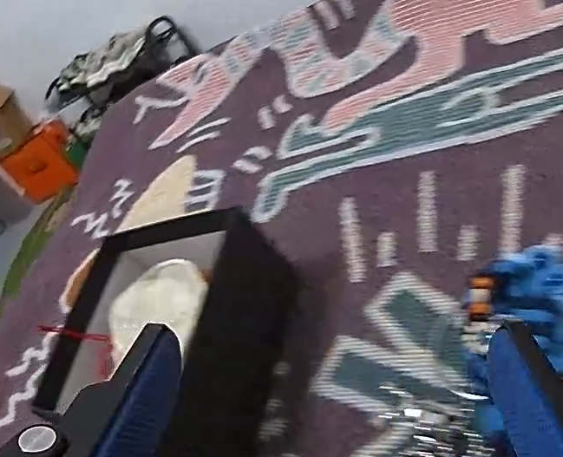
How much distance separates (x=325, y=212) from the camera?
0.311 m

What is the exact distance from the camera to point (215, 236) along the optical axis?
0.276 meters

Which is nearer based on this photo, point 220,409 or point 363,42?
point 220,409

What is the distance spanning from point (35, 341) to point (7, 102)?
2.310m

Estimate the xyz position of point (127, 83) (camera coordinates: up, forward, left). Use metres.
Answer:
(0.533, 1.899, 0.587)

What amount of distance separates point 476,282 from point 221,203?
21.5 cm

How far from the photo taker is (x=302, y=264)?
0.294m

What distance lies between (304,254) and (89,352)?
13.4 centimetres

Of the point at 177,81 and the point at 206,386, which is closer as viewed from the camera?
the point at 206,386

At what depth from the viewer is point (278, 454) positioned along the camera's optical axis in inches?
8.92

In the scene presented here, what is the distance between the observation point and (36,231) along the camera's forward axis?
2492 mm

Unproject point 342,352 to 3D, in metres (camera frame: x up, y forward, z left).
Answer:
(-0.058, 0.244, -0.028)

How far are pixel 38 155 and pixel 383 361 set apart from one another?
8.399 feet

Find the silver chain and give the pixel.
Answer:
(431, 434)

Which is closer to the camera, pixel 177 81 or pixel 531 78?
pixel 531 78

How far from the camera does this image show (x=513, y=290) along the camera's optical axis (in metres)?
0.194

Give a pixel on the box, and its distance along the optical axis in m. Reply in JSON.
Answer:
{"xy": [228, 336], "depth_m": 0.232}

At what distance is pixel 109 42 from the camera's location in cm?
180.1

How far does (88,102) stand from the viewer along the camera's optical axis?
2048 mm
